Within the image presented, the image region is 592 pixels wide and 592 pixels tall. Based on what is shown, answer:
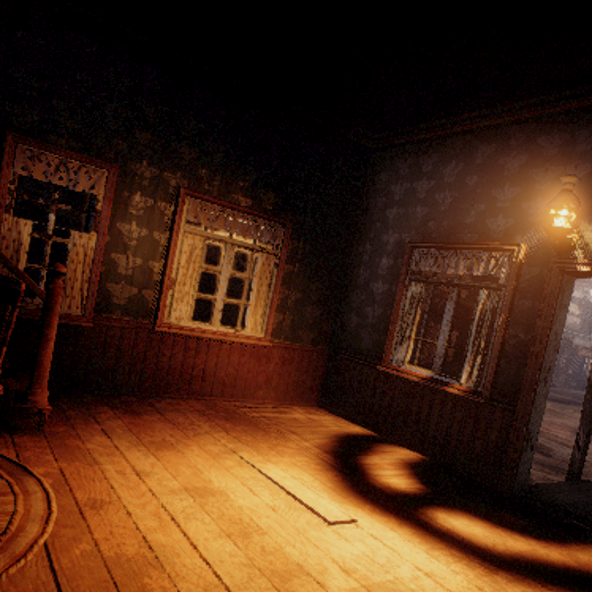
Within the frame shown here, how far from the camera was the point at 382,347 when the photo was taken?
6.57m

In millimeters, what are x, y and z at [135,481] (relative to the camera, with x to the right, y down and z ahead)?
(-1110, 1296, 3396)

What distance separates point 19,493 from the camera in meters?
2.86

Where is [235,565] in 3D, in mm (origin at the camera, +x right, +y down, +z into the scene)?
(-323, 1438, 2571)

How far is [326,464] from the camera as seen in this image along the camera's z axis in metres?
4.64

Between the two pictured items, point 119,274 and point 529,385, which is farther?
point 119,274

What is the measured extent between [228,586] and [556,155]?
4880 mm

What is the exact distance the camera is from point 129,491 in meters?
3.23

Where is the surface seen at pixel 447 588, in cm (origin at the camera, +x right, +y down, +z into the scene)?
(87, 168, 277)

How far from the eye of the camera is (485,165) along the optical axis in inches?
229

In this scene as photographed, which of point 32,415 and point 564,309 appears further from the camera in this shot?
point 564,309

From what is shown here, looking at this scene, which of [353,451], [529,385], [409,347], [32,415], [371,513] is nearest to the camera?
[371,513]

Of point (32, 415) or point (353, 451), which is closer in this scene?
point (32, 415)

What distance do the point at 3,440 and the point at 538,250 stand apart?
502 cm

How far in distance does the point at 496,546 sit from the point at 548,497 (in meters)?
1.86

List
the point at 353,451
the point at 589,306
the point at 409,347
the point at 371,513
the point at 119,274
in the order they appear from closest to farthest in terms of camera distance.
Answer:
the point at 371,513 < the point at 353,451 < the point at 119,274 < the point at 409,347 < the point at 589,306

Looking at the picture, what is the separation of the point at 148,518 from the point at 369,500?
1.80 metres

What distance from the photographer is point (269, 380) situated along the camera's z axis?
22.3ft

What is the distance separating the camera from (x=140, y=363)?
577 cm

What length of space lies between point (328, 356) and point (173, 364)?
2.35 metres

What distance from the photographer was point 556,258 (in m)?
4.83

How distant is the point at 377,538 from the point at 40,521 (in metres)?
2.05

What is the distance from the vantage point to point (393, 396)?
6203mm
